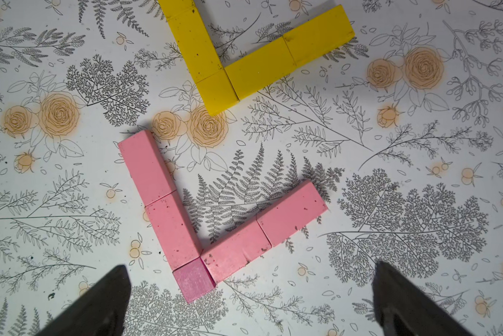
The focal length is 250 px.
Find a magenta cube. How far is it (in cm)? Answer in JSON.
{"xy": [194, 279], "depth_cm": 22.7}
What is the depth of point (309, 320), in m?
0.241
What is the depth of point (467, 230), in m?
0.240
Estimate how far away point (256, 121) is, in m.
0.244
